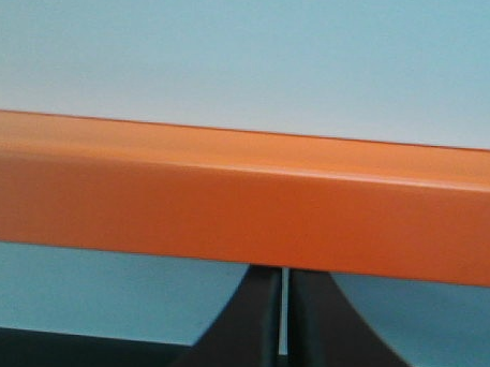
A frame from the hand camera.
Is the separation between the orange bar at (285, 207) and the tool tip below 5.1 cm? Yes
